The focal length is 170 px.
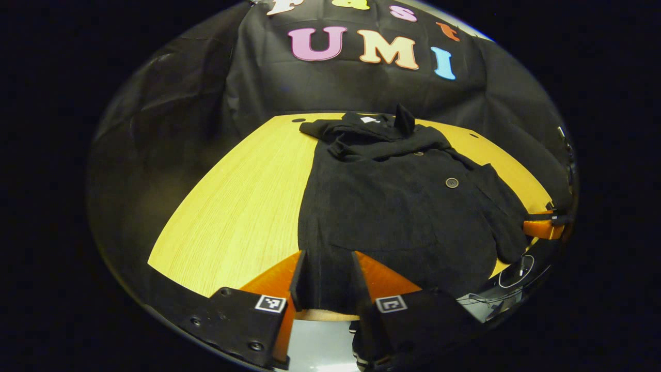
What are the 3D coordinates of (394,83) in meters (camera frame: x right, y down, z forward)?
(0.332, -0.616, 0.639)

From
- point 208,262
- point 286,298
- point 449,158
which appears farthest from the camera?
point 449,158

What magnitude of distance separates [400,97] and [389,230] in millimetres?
868

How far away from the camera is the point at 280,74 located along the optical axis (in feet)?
1.991

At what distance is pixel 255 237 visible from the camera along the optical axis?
0.504 feet

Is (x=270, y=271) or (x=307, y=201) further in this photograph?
(x=307, y=201)

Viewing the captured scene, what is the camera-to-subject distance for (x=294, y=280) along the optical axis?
0.088 meters

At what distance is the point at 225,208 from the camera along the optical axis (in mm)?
184

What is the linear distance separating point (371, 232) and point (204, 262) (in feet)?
0.609

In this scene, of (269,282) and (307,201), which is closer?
(269,282)

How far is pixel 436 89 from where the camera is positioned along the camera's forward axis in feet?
2.010

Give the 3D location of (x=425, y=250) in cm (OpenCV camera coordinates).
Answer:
(9.4, 7.1, 13.2)

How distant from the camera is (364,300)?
69mm

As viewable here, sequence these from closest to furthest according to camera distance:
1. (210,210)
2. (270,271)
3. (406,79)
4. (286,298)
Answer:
(286,298), (270,271), (210,210), (406,79)

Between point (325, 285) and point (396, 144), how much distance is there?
302mm

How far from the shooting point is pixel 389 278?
0.289 ft

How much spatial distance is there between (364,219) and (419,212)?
7.0 cm

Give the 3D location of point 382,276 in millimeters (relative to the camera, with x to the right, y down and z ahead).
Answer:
(35, 68, 91)

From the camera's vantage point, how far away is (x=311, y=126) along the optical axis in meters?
0.365

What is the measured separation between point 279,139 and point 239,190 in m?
0.221

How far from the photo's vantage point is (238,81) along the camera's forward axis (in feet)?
1.914

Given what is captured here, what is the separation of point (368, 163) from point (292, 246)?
0.594 ft
